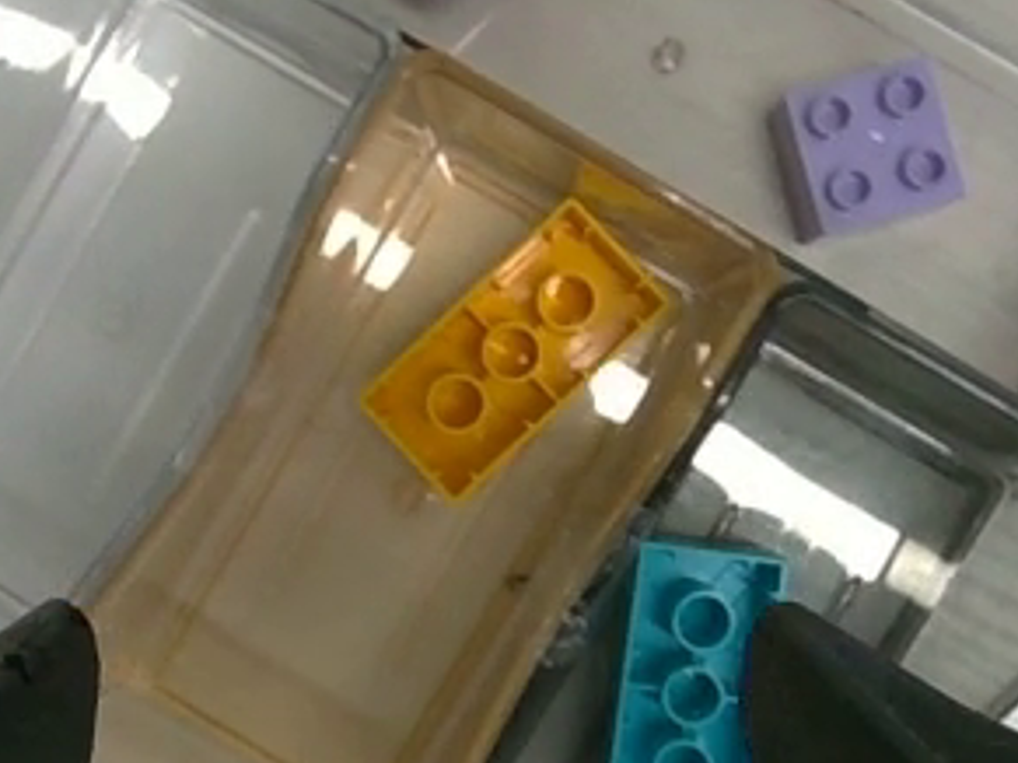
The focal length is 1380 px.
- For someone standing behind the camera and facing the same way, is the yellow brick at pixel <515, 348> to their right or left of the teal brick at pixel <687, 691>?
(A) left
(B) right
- A
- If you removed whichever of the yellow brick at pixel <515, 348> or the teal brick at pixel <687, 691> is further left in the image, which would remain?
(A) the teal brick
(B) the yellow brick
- A
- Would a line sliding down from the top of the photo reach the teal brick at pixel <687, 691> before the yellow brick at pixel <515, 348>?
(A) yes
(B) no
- B
